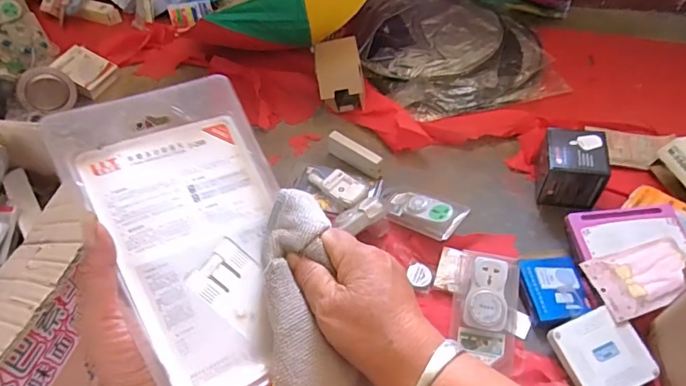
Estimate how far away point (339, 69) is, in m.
1.139
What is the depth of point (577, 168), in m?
0.920
